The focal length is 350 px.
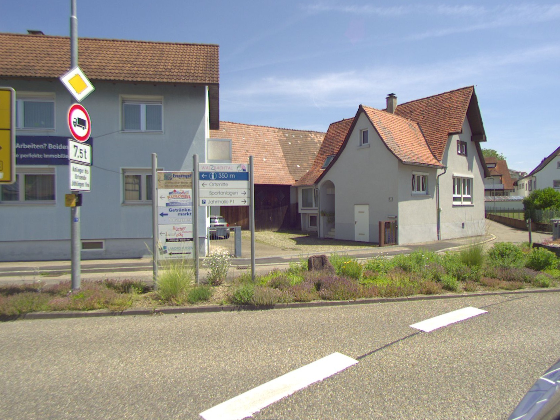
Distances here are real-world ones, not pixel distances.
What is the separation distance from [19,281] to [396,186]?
1583 cm

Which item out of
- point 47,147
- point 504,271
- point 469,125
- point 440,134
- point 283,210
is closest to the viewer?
point 504,271

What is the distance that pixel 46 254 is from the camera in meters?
12.3

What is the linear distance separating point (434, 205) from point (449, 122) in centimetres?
578

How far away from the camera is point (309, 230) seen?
2686cm

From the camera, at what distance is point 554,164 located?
6353 cm

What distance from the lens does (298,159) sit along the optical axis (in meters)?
31.1

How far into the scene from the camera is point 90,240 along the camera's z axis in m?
12.6

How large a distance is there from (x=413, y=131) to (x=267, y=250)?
11.7 metres

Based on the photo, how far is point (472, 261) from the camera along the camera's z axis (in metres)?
7.33

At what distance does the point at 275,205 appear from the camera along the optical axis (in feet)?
92.4

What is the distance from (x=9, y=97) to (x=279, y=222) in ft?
76.8

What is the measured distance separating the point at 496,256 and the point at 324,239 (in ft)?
43.5

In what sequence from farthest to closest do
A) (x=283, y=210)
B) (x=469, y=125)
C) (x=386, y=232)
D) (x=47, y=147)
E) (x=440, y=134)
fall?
(x=283, y=210), (x=469, y=125), (x=440, y=134), (x=386, y=232), (x=47, y=147)

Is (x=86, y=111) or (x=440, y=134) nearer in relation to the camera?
(x=86, y=111)

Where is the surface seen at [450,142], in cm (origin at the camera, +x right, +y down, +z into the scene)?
(1024, -391, 2113)

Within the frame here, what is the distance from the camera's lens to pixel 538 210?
96.5 feet

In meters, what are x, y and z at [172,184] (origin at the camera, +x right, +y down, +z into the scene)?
(-1.90, -0.44, 6.09)

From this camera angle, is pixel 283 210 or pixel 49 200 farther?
pixel 283 210

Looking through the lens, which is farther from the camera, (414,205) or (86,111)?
(414,205)

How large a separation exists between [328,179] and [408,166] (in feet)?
17.7

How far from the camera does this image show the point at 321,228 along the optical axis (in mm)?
22363

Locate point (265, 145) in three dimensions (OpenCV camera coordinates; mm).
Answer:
(-1321, -5475, 30297)
